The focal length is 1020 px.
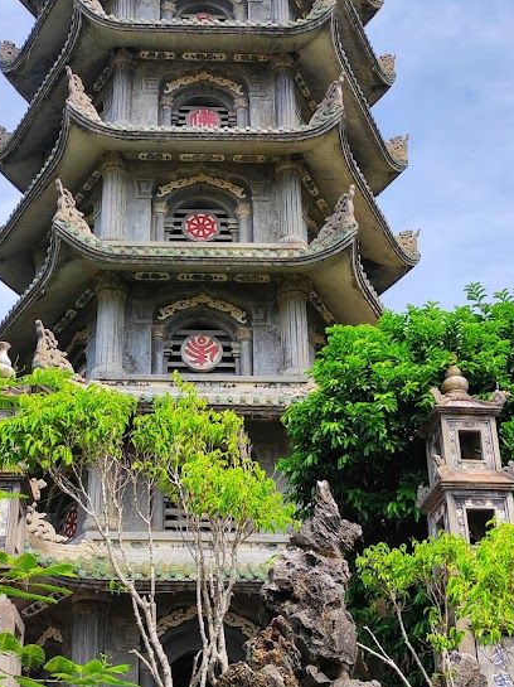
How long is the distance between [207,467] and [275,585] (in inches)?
40.3

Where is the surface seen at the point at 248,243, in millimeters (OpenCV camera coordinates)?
(-155, -1724, 18258)

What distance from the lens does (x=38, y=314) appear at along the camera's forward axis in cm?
1897

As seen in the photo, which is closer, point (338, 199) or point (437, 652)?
point (437, 652)

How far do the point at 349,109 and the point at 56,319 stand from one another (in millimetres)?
7143

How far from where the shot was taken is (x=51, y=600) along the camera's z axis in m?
4.90

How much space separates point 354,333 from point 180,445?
6.01 m

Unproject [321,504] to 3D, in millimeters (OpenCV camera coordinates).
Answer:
(470, 1166, 7336)

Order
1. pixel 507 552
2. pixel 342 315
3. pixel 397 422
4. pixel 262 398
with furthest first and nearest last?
pixel 342 315
pixel 262 398
pixel 397 422
pixel 507 552

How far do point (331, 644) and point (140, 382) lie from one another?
35.4 feet

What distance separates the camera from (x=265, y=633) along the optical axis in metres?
6.33

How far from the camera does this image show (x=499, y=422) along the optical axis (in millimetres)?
11897

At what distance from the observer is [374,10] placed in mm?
24583

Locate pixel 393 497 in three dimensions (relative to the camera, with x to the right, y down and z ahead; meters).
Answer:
(1.61, 1.81, 11.97)

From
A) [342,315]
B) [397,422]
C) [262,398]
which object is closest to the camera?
[397,422]

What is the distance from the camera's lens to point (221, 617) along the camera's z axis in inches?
255

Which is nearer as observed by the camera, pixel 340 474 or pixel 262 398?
pixel 340 474

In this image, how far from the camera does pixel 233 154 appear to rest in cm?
1905

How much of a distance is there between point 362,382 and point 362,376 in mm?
91

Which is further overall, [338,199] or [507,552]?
[338,199]

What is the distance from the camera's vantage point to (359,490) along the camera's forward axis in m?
11.9

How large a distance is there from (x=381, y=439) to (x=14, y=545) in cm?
431

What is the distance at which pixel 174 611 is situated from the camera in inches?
593
